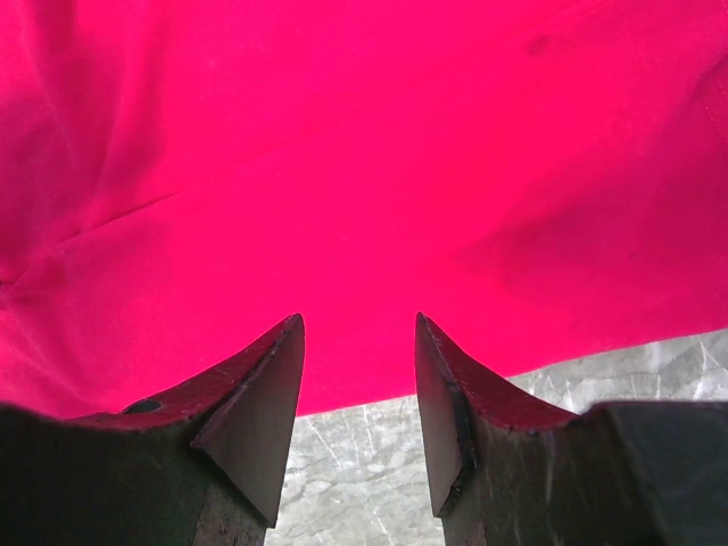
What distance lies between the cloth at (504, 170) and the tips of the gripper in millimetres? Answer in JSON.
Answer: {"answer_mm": 94}
